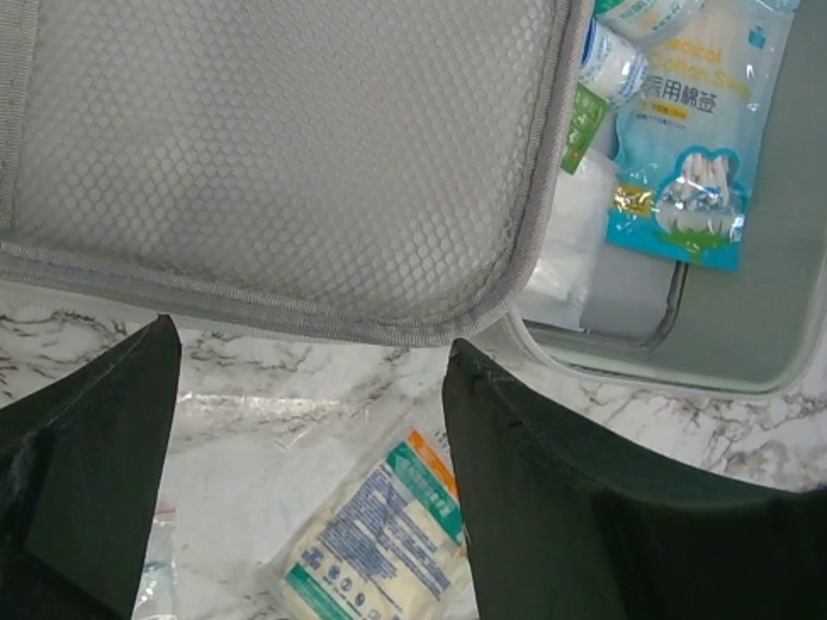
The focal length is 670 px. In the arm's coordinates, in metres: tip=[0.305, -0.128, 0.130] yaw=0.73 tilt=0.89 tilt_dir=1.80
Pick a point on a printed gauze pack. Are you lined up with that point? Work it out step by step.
Printed gauze pack: at (377, 542)
Going straight down, the gripper lands at: (217, 314)
Offset right in the image ≈ 0.095 m
Offset up in the image ≈ -0.126 m
Image right, in the arm's axes = (cos(yaw), sin(yaw)) = (cos(0.73), sin(0.73)) = (0.745, 0.667)
Image up, in the arm's axes = (-sin(yaw), cos(yaw)) = (-0.667, 0.745)
Move = offset right × image right + offset up × image up = 0.095 × (0.745, 0.667) + (-0.126) × (-0.667, 0.745) = (0.155, -0.031) m
New position = tip + move = (0.305, -0.128) + (0.155, -0.031) = (0.460, -0.159) m
Length of the move = √(0.155² + (-0.031)²) = 0.158 m
Lined up (within 0.02 m)? 0.158 ≥ 0.02, so no
